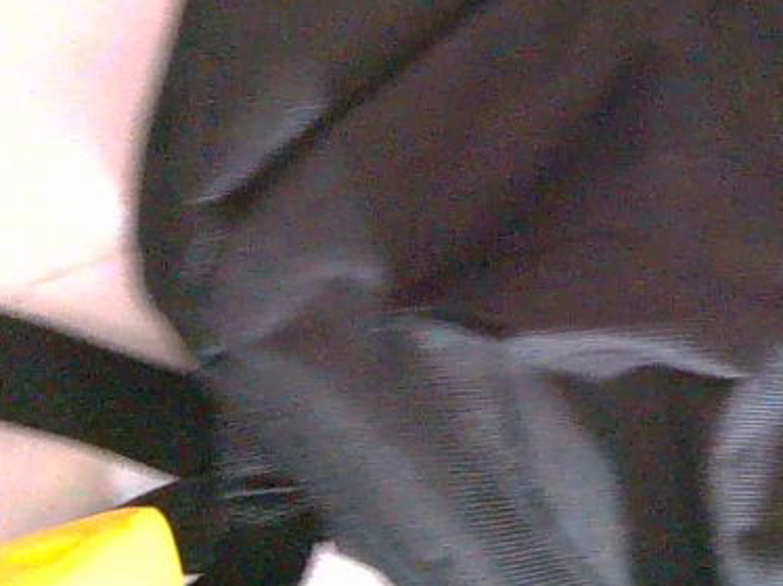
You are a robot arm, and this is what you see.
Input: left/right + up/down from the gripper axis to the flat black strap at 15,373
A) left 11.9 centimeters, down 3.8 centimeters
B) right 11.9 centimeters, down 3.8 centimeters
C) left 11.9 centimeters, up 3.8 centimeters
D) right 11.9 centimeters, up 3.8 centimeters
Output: A) left 11.9 centimeters, down 3.8 centimeters
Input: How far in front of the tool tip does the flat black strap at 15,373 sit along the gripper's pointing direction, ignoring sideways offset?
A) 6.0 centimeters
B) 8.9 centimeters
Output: B) 8.9 centimeters
